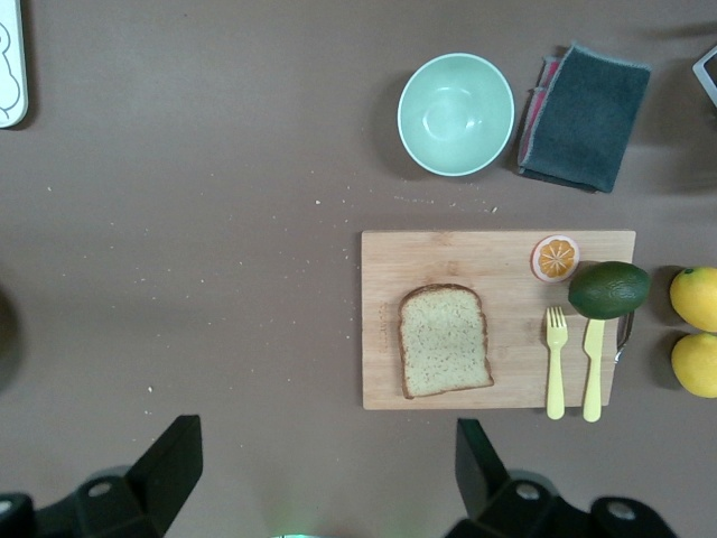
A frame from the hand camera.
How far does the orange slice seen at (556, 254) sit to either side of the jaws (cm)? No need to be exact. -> right by 25 centimetres
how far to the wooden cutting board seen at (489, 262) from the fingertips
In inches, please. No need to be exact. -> roughly 16 inches
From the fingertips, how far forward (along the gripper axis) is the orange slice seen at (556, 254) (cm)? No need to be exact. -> roughly 36 centimetres
